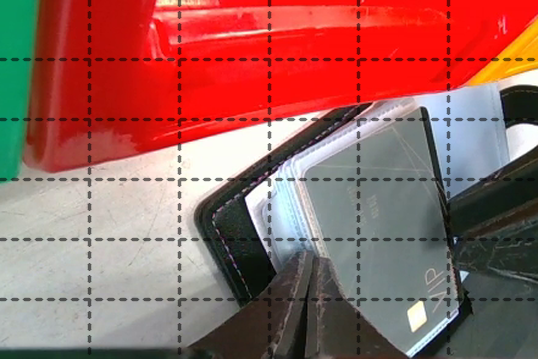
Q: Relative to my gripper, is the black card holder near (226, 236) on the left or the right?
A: left
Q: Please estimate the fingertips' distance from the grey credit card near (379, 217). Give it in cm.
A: roughly 2.9 centimetres
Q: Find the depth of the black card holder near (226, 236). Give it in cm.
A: roughly 13.0 centimetres
